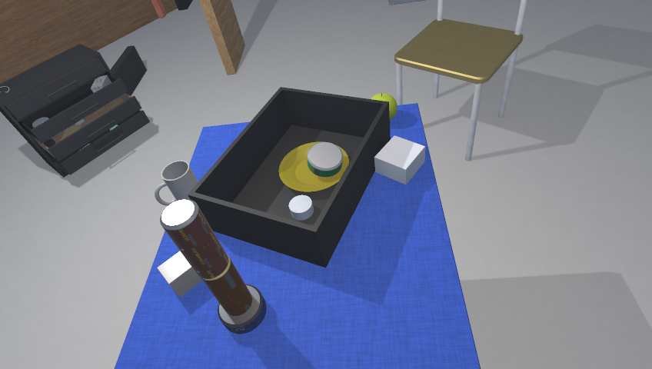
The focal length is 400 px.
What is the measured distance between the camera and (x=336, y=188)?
773 millimetres

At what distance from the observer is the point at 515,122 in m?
2.057

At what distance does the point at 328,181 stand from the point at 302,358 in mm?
402

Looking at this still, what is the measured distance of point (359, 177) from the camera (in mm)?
863

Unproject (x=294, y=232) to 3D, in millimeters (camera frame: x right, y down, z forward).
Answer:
(-60, 90, 744)

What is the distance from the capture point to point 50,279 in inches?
71.15

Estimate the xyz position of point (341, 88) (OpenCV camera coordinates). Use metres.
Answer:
(0.100, -0.610, 2.516)

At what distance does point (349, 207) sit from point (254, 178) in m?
0.283

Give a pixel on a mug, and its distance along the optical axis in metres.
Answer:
(178, 184), 0.906 metres

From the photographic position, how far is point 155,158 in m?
2.303

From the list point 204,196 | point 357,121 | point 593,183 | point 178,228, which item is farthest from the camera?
point 593,183

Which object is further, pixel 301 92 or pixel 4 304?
pixel 4 304

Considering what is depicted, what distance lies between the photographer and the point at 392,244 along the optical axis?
0.808m

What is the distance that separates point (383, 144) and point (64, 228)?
5.991 ft

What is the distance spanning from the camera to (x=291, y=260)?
81.8 cm

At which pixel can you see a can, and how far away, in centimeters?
[194,238], 54.3 centimeters

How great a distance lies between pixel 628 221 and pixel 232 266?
5.350ft

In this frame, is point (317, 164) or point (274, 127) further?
point (274, 127)

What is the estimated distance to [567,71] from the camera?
7.491ft

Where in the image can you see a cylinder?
(301,207)
